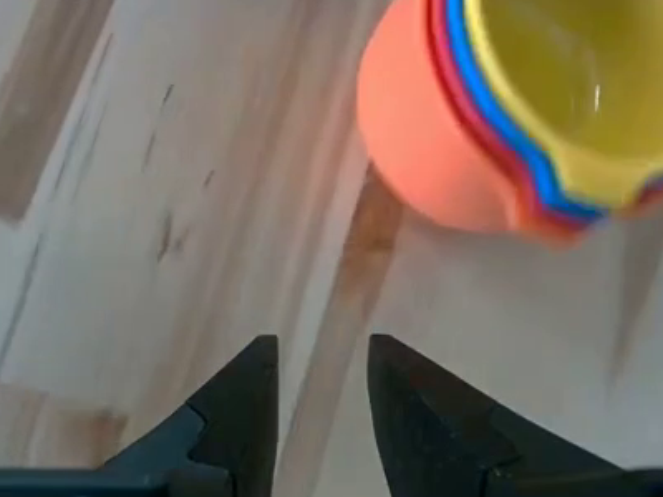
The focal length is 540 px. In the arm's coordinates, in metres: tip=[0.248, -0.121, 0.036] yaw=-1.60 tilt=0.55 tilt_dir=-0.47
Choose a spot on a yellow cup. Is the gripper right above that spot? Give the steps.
Yellow cup: at (614, 48)
Going straight down, the gripper lands at: (274, 357)
Offset right in the image ≈ 0.088 m
Offset up in the image ≈ 0.085 m
Image right, in the arm's axes = (cos(yaw), sin(yaw)) = (cos(-1.60), sin(-1.60)) = (-0.029, -1.000)
Image up, in the arm's axes = (-sin(yaw), cos(yaw)) = (1.000, -0.029)
Move = offset right × image right + offset up × image up = 0.088 × (-0.029, -1.000) + 0.085 × (1.000, -0.029) = (0.082, -0.090) m
New position = tip + move = (0.248, -0.121) + (0.082, -0.090) = (0.330, -0.211) m
Distance to move = √(0.082² + (-0.090)²) = 0.122 m
Lined up (within 0.02 m)? 0.122 ≥ 0.02, so no
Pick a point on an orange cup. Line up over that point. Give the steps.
Orange cup: at (436, 169)
Going straight down, the gripper lands at: (274, 357)
Offset right in the image ≈ 0.033 m
Offset up in the image ≈ 0.046 m
Image right, in the arm's axes = (cos(yaw), sin(yaw)) = (cos(-1.60), sin(-1.60)) = (-0.029, -1.000)
Image up, in the arm's axes = (-sin(yaw), cos(yaw)) = (1.000, -0.029)
Move = offset right × image right + offset up × image up = 0.033 × (-0.029, -1.000) + 0.046 × (1.000, -0.029) = (0.045, -0.034) m
New position = tip + move = (0.248, -0.121) + (0.045, -0.034) = (0.293, -0.155) m
Distance to move = √(0.045² + (-0.034)²) = 0.056 m
Lined up to begin with (within 0.02 m)? 0.056 ≥ 0.02, so no
